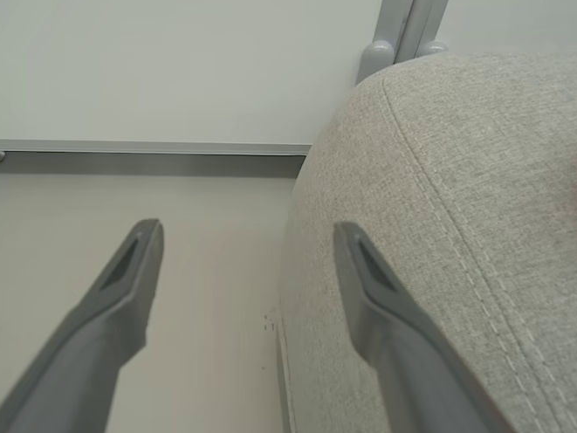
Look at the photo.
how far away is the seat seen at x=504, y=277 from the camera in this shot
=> 0.163 metres.
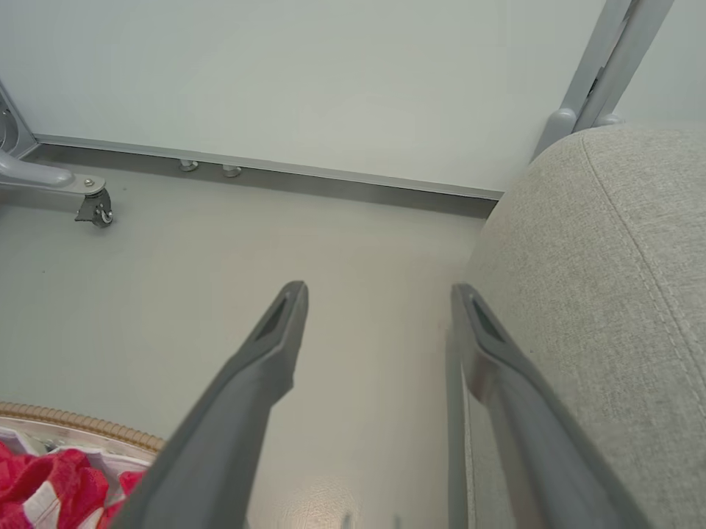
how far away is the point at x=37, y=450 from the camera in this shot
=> 0.307 metres.
